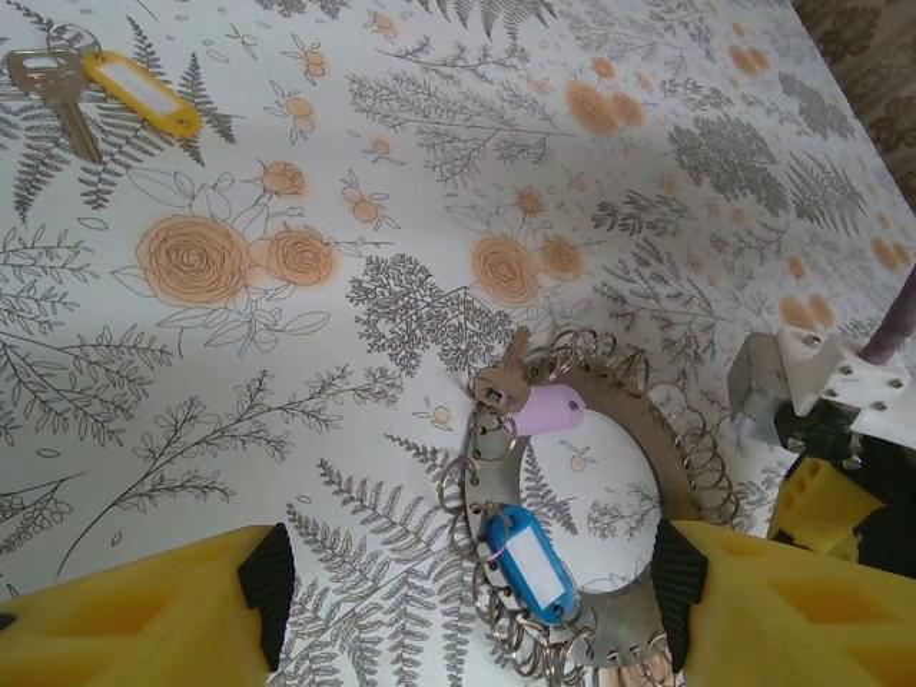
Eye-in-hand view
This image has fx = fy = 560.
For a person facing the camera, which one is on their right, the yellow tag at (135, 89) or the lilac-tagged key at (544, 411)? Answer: the yellow tag
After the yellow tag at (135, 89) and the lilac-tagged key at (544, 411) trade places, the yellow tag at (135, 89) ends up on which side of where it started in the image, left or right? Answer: right
